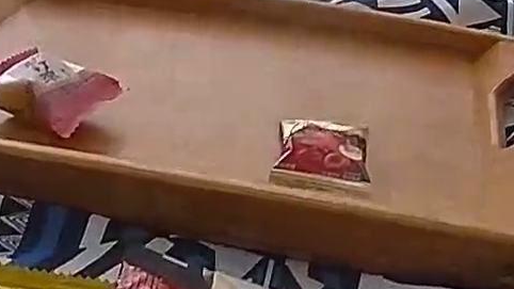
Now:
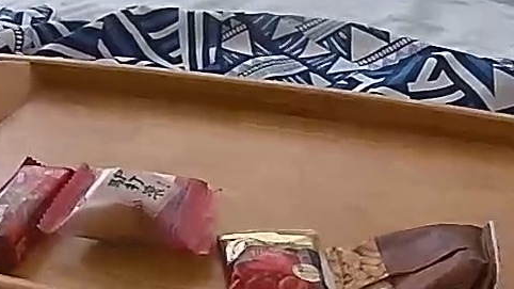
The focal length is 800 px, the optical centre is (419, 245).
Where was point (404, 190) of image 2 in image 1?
[364, 87]
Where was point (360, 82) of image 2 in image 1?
out of view
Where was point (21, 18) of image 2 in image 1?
out of view
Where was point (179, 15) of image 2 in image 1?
out of view
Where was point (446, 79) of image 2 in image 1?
out of view
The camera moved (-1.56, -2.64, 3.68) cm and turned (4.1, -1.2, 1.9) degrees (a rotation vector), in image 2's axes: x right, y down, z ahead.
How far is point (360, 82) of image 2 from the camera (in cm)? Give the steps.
In image 1: out of view, so can't triangulate
Depth ~ 53.3 cm
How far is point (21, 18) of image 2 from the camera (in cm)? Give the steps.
In image 1: out of view, so can't triangulate
Depth ~ 59.7 cm
